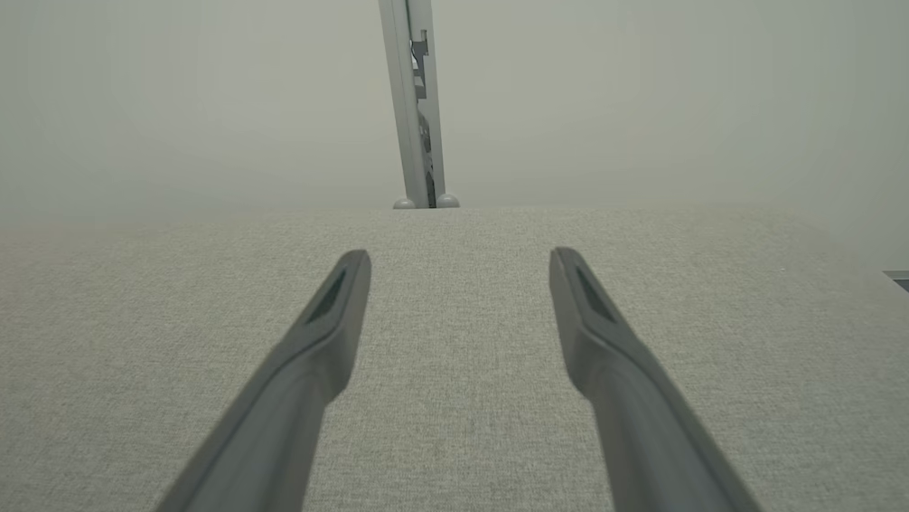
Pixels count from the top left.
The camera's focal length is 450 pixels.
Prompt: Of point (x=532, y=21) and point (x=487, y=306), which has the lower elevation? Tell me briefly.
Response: It's point (x=487, y=306).

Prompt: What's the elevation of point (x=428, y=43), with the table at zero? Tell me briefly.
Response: It's 11.6cm up.

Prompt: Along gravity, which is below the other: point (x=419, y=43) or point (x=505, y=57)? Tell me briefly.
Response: Point (x=505, y=57) is lower.

